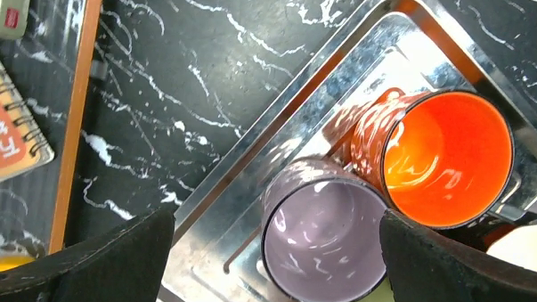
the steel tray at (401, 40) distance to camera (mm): 282
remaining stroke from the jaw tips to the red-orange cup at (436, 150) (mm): 116
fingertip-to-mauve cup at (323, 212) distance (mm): 164
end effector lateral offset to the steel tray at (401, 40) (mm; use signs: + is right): 100
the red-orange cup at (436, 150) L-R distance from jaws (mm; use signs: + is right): 131
